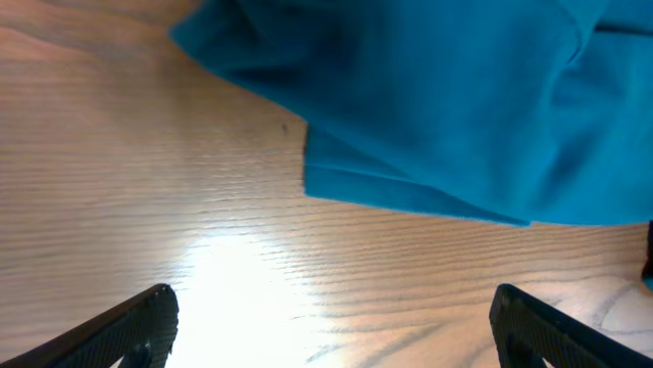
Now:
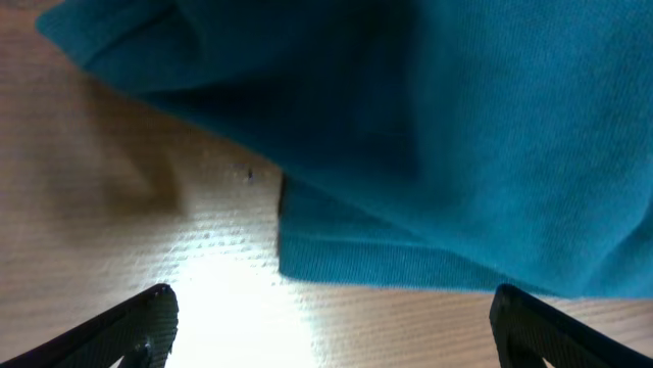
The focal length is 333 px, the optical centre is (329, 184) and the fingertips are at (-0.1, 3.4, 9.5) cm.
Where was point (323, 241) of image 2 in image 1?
[334, 172]
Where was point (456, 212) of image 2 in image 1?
[422, 150]
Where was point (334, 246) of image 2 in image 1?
[343, 175]
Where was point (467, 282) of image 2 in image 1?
[440, 209]
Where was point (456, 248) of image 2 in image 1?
[428, 180]
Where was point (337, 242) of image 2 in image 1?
[345, 172]
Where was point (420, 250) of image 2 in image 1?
[404, 183]
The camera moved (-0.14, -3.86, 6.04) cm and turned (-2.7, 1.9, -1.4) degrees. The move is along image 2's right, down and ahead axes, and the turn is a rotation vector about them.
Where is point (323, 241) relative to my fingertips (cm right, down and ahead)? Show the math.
Same point in image 1: (334, 172)
Lens distortion: small
Corrected for the turn = (334, 172) rotated by (2.7, -1.9, 1.4) degrees = (323, 156)
Parallax in y = 156 − 241 = -85 px
Pixels from centre = 156 − 184 = -28 px
Depth = (focal length × move down − pixels from centre × move ahead) / parallax = (333 × (-3.86) − (-28) × 6.04) / (-85) = (-1285.38 − (-169.12)) / (-85) = -1116.26 / (-85) = 13.1 cm
Right of the camera = (x − centre x) × depth / focal length = (323 − 329) × 13.1 / 333 = -0.2 cm
Down from the camera = (y − centre y) × depth / focal length = (241 − 184) × 13.1 / 333 = 2.2 cm
Offset = (right, down, depth) − fingertips = (-0.2, 2.2, 13.1) − (-0.1, 3.4, 9.5) = (-0.1, -1.2, 3.6) cm
Between the fingers? no
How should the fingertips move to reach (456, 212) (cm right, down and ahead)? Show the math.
Same point in image 1: (422, 150)
Lens distortion: small
Corrected for the turn = (422, 150) rotated by (2.7, -1.9, 1.4) degrees = (412, 137)
Parallax in y = 137 − 212 = -75 px
Pixels from centre = 137 − 184 = -47 px
Depth = (focal length × move down − pixels from centre × move ahead) / parallax = (333 × (-3.86) − (-47) × 6.04) / (-75) = (-1285.38 − (-283.88)) / (-75) = -1001.5 / (-75) = 13.4 cm
Right of the camera = (x − centre x) × depth / focal length = (456 − 329) × 13.4 / 333 = 5.1 cm
Down from the camera = (y − centre y) × depth / focal length = (212 − 184) × 13.4 / 333 = 1.1 cm
Offset = (right, down, depth) − fingertips = (5.1, 1.1, 13.4) − (-0.1, 3.4, 9.5) = (5.2, -2.3, 3.9) cm
Between the fingers? no
